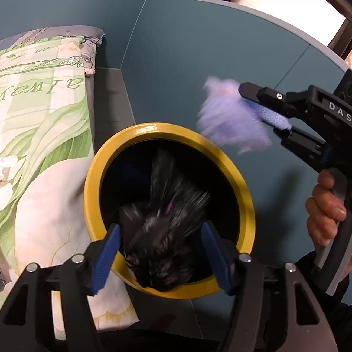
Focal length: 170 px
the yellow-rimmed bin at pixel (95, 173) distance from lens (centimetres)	18.4
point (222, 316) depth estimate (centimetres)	44.6
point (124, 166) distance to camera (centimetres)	25.4
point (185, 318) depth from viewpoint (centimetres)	55.4
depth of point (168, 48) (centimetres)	63.2
